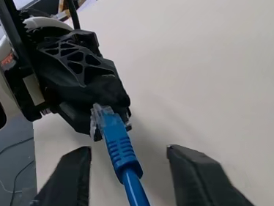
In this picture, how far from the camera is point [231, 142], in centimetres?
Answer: Roughly 22.5cm
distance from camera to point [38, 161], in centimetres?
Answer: Roughly 31.3cm
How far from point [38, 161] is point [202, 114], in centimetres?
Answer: Roughly 18.4cm
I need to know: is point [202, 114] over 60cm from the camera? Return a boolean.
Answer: False
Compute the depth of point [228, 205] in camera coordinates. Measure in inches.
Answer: Roughly 2.6in
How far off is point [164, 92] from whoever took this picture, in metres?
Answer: Roughly 0.308m
